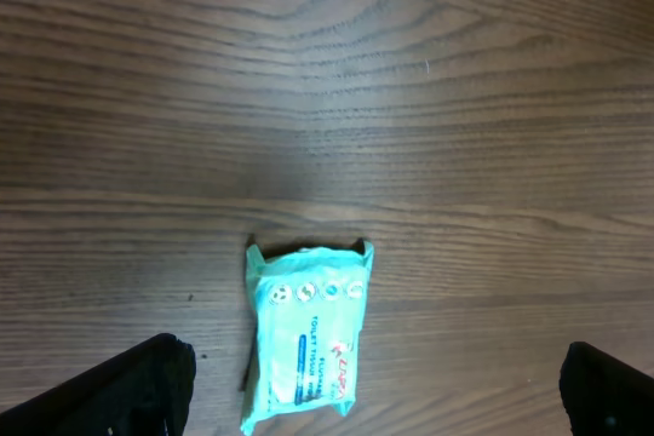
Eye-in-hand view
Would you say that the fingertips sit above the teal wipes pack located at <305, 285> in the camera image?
no
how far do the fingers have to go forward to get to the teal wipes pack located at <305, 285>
120 mm
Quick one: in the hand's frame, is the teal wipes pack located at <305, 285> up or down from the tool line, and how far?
down: 65 mm
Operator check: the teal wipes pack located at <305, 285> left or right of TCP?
left
